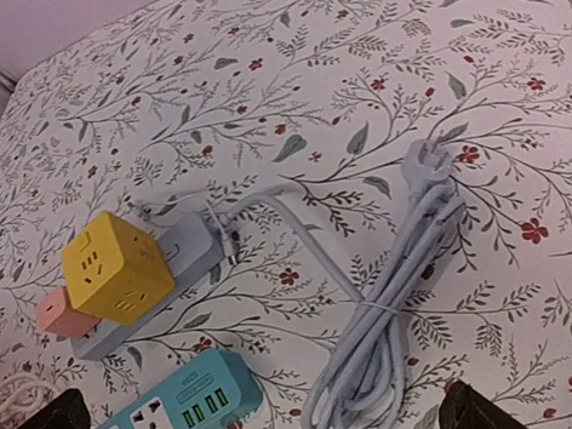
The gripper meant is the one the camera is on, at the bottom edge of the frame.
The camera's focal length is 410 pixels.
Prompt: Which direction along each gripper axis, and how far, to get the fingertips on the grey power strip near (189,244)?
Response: 0.056 meters left, 0.080 meters down, 0.220 meters forward

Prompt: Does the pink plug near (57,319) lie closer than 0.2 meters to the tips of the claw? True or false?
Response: False

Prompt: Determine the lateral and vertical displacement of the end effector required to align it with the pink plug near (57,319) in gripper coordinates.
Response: 0.167 meters left, 0.128 meters down

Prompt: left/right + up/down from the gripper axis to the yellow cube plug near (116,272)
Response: 0.098 meters left, 0.069 meters down

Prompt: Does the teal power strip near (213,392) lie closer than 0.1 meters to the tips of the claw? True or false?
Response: False

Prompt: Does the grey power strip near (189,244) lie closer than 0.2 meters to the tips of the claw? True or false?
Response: False

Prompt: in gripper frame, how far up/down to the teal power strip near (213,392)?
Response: 0.138 meters down

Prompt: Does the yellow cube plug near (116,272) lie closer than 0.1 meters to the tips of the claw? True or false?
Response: False

